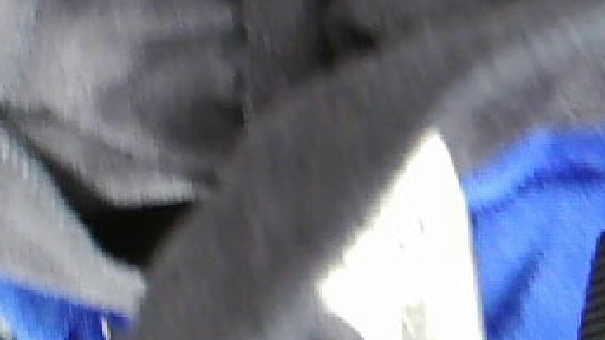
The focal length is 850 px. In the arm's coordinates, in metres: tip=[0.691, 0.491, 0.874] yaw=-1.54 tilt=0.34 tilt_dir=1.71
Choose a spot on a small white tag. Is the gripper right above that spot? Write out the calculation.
Small white tag: at (401, 287)
Where the gripper would land: (249, 296)
Gap right in the image ≈ 0.020 m
Gap up in the image ≈ 0.006 m
Image right, in the arm's axes = (cos(yaw), sin(yaw)) = (cos(-1.54), sin(-1.54)) = (0.031, -1.000)
Image up, in the arm's axes = (-sin(yaw), cos(yaw)) = (1.000, 0.031)
Move = gap right * image right + gap up * image up = 0.020 * (0.031, -1.000) + 0.006 * (1.000, 0.031) = (0.007, -0.020) m
Goal = tip + move = (0.691, 0.491) + (0.007, -0.020) = (0.698, 0.471) m
Length of the move = sqrt(0.007^2 + (-0.020)^2) = 0.021 m
Lined up (within 0.02 m)? 0.021 >= 0.02, so no
